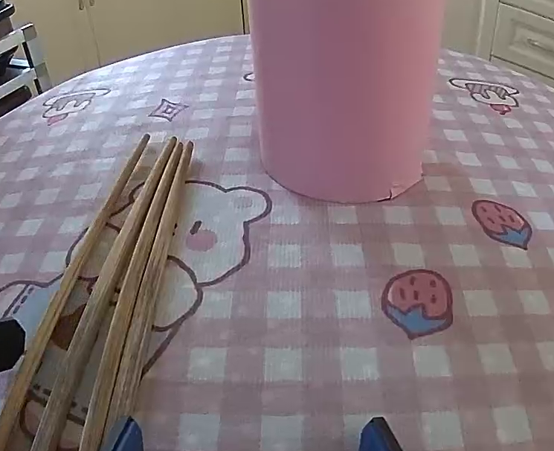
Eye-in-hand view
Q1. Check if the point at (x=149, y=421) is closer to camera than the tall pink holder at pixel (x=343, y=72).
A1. Yes.

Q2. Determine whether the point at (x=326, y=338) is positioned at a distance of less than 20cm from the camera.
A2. Yes.

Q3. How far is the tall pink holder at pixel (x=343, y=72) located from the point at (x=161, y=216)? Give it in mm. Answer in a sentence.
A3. Measured in 3D, the distance from the tall pink holder at pixel (x=343, y=72) to the point at (x=161, y=216) is 92mm.

